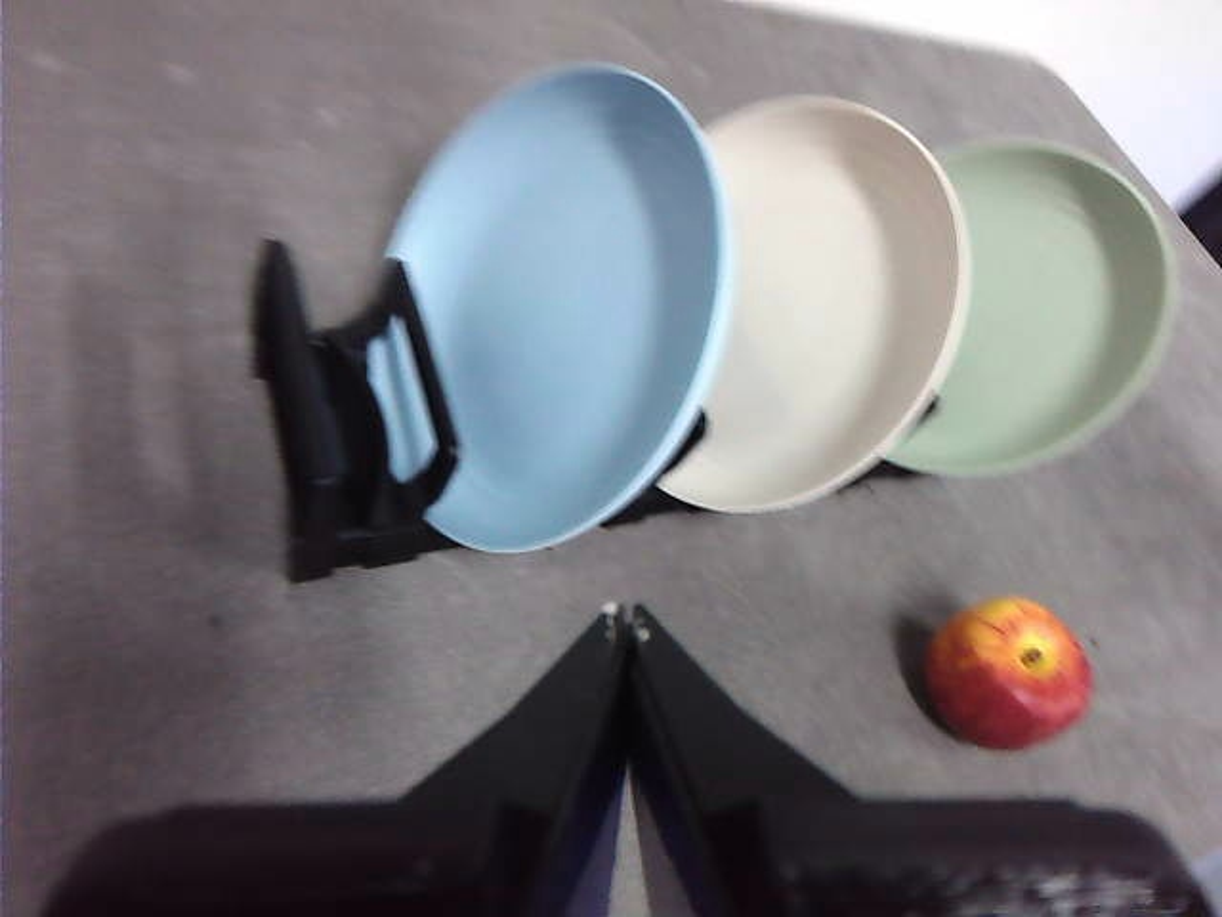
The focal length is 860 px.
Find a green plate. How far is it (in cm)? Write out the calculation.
Position in the image: (1072, 256)
Endpoints: (1015, 468), (1071, 152)
Apparent span = √((1071 − 1015)² + (468 − 152)²) = 321 px
Real span ≈ 18.4 cm
Depth = focal length × real span / apparent span = 860 × 18.4 / 321 = 49.3 cm
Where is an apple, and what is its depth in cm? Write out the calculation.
Position in the image: (1007, 669)
Endpoints: (935, 709), (1075, 639)
Apparent span = √((1075 − 935)² + (709 − 639)²) = 157 px
Real span ≈ 7.6 cm
Depth = focal length × real span / apparent span = 860 × 7.6 / 157 = 41.6 cm
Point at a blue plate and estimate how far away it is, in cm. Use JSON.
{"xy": [562, 247], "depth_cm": 38.6}
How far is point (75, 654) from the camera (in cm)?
32.2
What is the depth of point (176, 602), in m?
0.346
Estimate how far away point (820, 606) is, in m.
0.467
